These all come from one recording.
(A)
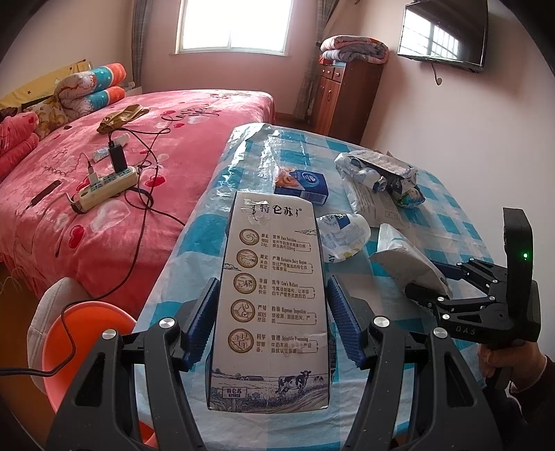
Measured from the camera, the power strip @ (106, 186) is 14.9 in away.
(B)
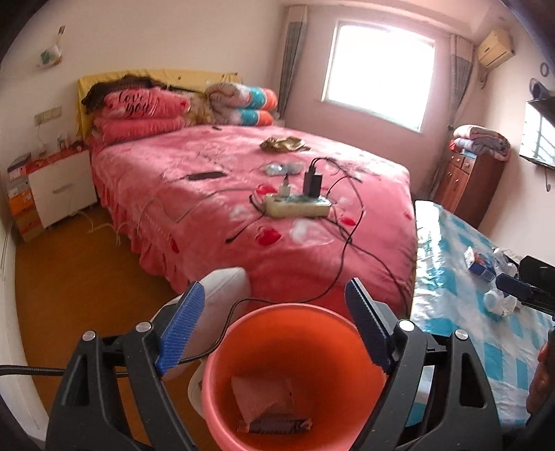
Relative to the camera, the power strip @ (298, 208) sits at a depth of 20.4 in.
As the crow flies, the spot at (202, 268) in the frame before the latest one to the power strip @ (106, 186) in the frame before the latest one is 15.8 in.
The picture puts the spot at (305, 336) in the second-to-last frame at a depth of 3.5 in.
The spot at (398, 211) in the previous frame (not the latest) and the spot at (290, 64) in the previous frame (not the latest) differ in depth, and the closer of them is the spot at (398, 211) in the previous frame (not the latest).
